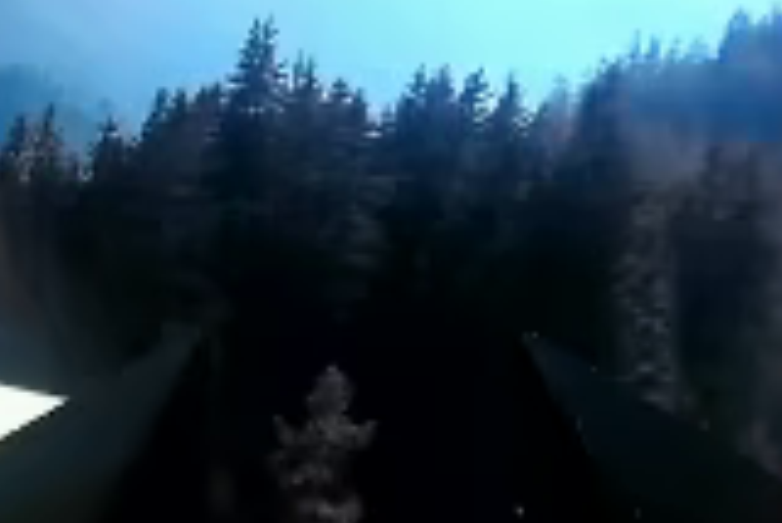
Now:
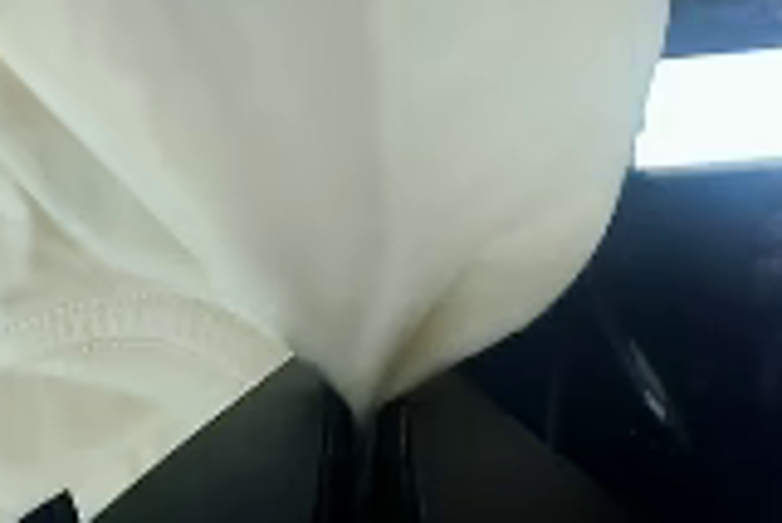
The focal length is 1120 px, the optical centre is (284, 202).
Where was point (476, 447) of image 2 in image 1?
on the gripper
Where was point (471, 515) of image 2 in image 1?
on the gripper
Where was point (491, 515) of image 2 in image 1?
on the gripper
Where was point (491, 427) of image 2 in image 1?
on the gripper
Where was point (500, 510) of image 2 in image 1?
on the gripper
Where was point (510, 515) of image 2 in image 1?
on the gripper
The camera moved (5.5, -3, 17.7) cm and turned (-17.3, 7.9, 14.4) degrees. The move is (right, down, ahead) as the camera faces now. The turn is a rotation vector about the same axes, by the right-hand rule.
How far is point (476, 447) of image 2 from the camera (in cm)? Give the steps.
In image 1: it moves with the camera, so can't triangulate
Depth by eye ≈ 12.4 cm
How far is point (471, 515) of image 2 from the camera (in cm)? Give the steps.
In image 1: it moves with the camera, so can't triangulate
Depth by eye ≈ 10.9 cm
